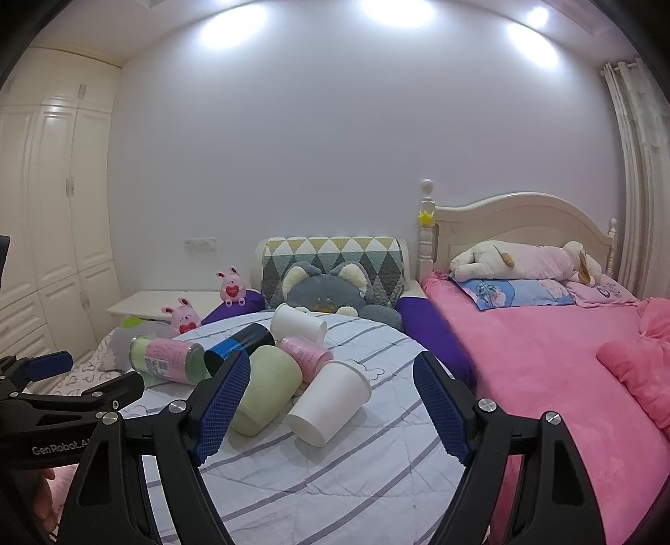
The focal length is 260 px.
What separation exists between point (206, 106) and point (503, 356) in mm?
1816

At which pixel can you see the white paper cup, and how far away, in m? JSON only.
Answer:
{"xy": [330, 402], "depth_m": 0.248}

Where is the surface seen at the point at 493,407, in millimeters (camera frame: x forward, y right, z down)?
(68, 55, 41)

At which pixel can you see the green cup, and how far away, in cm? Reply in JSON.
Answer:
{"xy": [265, 387], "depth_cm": 26.7}

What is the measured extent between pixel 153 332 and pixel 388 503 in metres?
1.198

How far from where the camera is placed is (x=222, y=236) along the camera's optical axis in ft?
4.444

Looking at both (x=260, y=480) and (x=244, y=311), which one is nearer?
(x=260, y=480)

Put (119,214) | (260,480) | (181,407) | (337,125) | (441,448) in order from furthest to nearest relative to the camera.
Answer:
1. (119,214)
2. (337,125)
3. (441,448)
4. (260,480)
5. (181,407)

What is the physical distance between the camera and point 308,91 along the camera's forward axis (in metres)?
1.054

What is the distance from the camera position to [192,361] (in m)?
0.324

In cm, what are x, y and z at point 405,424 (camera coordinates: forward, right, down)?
(26.5, 8.8, 16.1)

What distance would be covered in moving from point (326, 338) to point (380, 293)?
67.2 cm

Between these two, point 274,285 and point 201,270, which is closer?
point 274,285

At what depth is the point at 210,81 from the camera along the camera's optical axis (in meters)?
1.051

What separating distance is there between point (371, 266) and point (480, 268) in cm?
49.9

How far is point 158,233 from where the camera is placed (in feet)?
4.548

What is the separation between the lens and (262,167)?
3.971ft

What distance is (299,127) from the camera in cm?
112.4

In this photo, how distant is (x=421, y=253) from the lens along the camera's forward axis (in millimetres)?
1238
